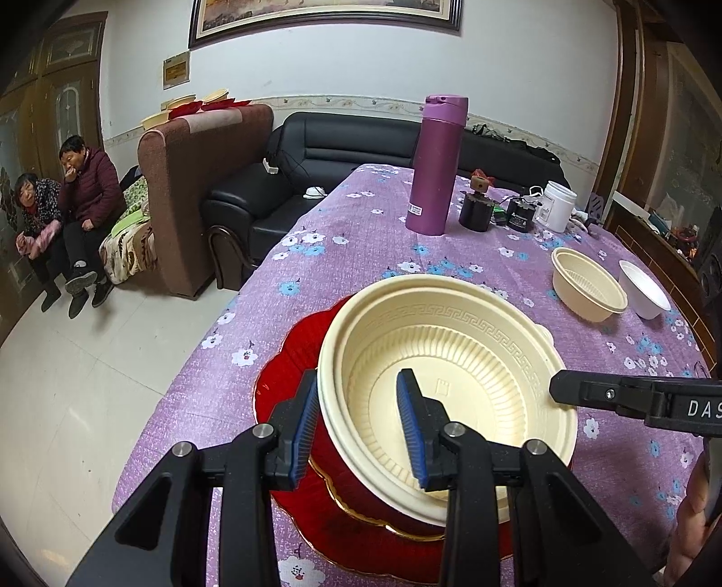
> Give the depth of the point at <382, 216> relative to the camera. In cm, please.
~43.3 cm
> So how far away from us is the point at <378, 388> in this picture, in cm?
~14.8 cm
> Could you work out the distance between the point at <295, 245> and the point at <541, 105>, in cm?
~192.7 cm
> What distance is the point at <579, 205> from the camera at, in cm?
~141.4 cm
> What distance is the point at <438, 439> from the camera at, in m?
~0.075 m
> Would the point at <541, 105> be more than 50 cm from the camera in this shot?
yes
